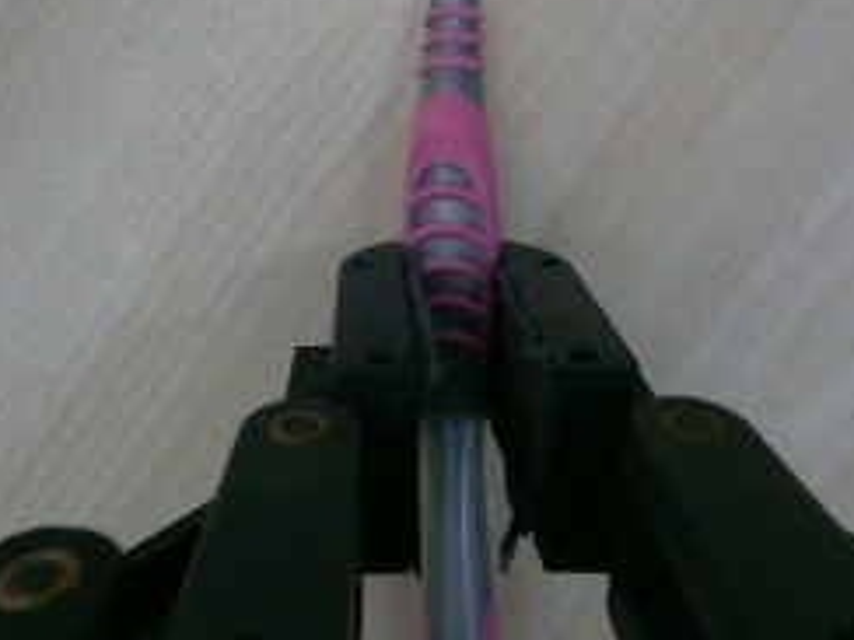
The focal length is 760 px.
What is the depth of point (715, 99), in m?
0.109
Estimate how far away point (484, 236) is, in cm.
8.8
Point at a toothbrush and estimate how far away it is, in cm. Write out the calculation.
Pixel: (453, 222)
Endpoints: (411, 251), (498, 251)
Span in pixels = 498 - 411 = 87 px
Real span ≈ 1.0 cm
Distance = focal length × real span / span in pixels = 760 × 1.0 / 87 = 8.7 cm
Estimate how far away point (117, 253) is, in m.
0.112
